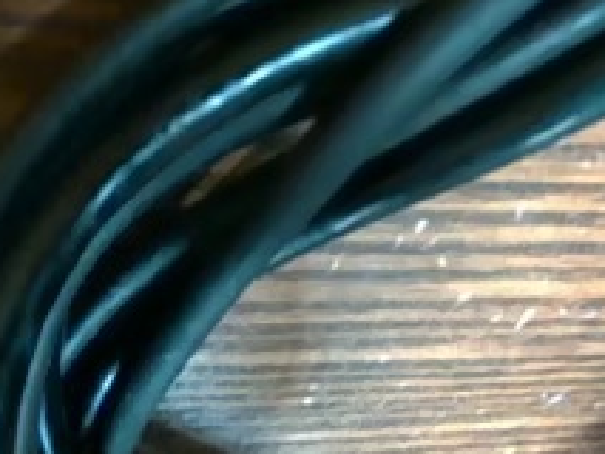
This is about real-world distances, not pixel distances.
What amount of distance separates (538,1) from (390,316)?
39 millimetres

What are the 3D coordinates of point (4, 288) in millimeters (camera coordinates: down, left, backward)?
(5, 24, -71)

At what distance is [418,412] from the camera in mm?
111

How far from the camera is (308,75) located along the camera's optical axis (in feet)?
0.227

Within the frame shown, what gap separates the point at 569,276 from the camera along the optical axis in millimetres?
102

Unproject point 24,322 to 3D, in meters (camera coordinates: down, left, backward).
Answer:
(0.008, 0.022, -0.071)

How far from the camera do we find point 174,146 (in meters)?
0.069

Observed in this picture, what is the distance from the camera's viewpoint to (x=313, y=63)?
2.70 inches

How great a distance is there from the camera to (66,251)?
7.0cm

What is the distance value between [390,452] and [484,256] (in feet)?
0.105

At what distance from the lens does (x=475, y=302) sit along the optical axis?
0.330ft

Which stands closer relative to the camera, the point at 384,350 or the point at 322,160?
the point at 322,160

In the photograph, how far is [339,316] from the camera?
0.314 feet

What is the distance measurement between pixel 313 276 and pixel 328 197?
0.019m

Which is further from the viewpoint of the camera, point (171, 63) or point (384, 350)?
point (384, 350)

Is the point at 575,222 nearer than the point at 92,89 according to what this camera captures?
No
